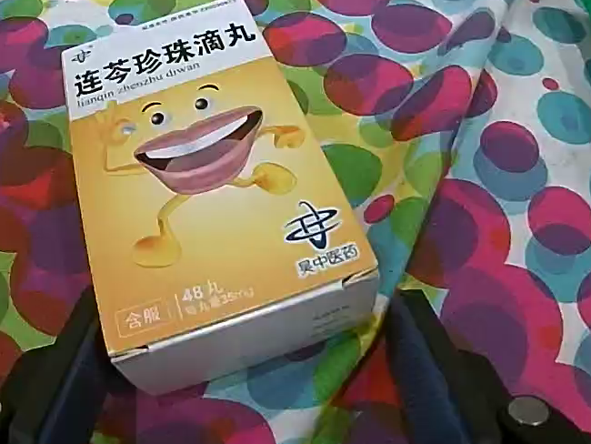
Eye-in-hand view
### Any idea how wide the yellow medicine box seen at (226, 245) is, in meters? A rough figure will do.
That'd be about 0.05 m.

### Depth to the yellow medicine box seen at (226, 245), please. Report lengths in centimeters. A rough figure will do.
About 10 cm from the camera.

